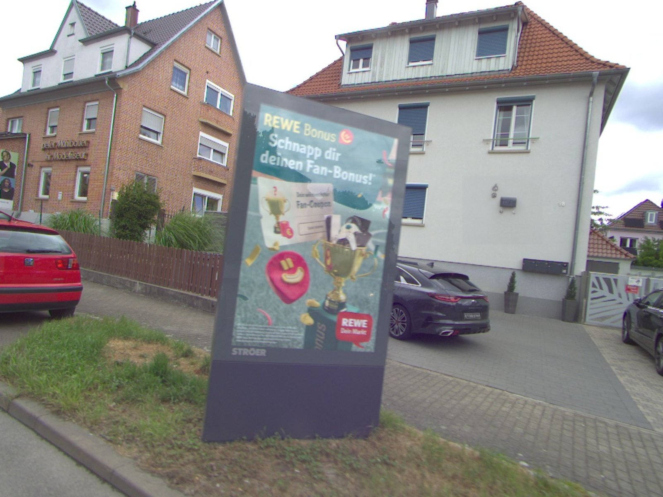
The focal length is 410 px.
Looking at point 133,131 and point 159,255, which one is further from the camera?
point 133,131

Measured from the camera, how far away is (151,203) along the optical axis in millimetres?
11827

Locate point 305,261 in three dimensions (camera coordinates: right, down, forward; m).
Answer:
(-0.20, 0.10, 3.10)

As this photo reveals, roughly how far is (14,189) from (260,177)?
26176 mm

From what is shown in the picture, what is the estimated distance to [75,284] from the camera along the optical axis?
20.1 ft

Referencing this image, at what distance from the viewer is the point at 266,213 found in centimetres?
303

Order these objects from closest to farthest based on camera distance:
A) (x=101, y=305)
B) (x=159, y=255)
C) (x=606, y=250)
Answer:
(x=101, y=305)
(x=159, y=255)
(x=606, y=250)

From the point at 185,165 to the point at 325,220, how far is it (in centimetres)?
2109

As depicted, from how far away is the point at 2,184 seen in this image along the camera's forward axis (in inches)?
877

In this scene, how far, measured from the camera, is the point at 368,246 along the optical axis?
3291 mm

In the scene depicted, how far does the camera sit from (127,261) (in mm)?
9875

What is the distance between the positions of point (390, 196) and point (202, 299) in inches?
237

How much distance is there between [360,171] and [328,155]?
0.28 meters

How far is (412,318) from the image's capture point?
739cm

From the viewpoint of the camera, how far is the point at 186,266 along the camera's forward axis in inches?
342

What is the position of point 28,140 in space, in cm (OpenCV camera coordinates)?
(-1683, -577, 2295)

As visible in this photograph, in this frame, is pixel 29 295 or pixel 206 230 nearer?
pixel 29 295

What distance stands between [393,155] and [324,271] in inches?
42.7

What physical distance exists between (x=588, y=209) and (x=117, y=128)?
1924 cm

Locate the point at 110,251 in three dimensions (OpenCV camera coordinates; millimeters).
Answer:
(-5401, 70, 10014)

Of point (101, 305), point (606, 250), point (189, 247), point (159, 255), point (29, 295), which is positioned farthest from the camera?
point (606, 250)

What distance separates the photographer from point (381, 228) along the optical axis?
10.8 ft

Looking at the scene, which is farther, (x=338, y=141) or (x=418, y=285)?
(x=418, y=285)
